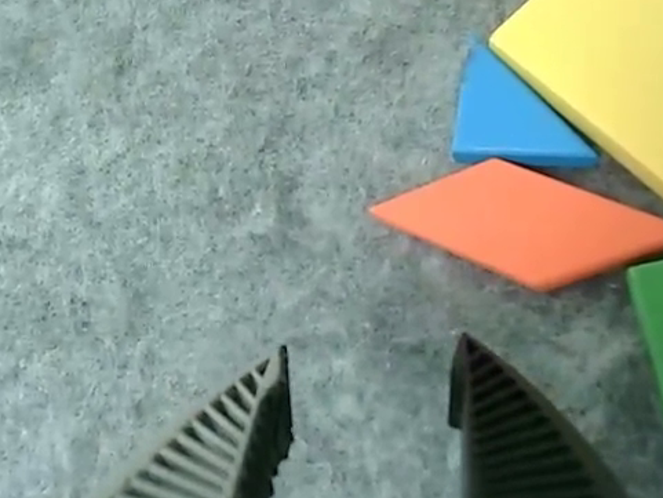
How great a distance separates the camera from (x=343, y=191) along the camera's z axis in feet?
0.542

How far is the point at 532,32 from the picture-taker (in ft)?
0.469

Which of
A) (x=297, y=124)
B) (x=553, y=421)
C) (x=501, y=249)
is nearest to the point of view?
(x=553, y=421)

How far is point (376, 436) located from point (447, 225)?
53mm

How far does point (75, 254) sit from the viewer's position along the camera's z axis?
0.623 feet

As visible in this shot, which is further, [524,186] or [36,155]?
[36,155]

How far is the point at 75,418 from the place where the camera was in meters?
0.178

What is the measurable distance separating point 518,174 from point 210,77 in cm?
9.8

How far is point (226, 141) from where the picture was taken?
18.1 centimetres

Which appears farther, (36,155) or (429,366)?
(36,155)

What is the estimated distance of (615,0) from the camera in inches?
5.46

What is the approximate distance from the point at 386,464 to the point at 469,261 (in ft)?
0.170

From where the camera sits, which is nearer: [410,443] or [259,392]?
[259,392]

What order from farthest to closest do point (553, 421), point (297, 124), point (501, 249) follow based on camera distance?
point (297, 124), point (501, 249), point (553, 421)

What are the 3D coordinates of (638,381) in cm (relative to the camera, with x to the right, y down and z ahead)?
(6.5, 2.8, 13.2)

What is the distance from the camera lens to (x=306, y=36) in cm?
17.9

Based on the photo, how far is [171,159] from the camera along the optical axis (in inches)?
7.31

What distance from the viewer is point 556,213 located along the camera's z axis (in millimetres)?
134

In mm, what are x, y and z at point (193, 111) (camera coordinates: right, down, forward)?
(-41, -41, 187)

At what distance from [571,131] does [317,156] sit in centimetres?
6.5

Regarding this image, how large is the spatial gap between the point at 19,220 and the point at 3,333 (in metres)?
0.035

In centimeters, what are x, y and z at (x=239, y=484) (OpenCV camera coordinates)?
(-1.3, 3.3, 8.8)

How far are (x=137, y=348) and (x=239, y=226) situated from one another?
1.76 inches
